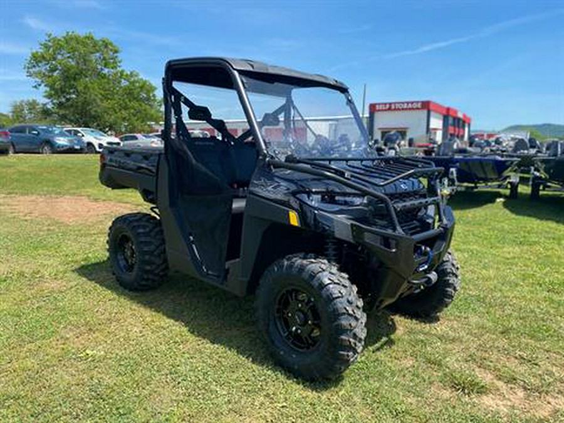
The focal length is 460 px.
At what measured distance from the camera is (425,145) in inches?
847

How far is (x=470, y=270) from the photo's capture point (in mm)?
5547

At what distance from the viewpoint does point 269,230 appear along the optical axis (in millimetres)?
3322

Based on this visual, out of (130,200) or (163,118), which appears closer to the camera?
(163,118)

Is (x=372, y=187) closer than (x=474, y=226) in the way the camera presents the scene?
Yes

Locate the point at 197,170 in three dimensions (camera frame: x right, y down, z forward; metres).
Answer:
(-0.73, -0.35, 3.94)

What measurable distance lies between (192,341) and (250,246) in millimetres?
902

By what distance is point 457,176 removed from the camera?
1063cm

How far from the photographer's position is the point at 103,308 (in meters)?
4.14

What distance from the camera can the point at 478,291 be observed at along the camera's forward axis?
479 centimetres

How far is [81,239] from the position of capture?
668cm

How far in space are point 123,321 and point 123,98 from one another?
44.6 meters

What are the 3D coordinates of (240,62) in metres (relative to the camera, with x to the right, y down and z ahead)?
(-0.31, -1.14, 3.53)

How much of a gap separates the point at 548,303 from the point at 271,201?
313cm

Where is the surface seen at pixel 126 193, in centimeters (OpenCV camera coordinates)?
(-394, -45, 1170)

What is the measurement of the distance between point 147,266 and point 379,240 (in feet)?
7.86

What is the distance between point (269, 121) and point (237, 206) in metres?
0.74

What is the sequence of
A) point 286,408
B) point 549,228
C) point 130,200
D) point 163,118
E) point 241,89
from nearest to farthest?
point 286,408 → point 241,89 → point 163,118 → point 549,228 → point 130,200

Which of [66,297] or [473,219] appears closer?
[66,297]

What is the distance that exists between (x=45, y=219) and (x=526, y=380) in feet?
25.8

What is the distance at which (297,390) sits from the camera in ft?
9.67

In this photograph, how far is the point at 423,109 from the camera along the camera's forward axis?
46156 millimetres

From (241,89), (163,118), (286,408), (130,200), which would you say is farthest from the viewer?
(130,200)
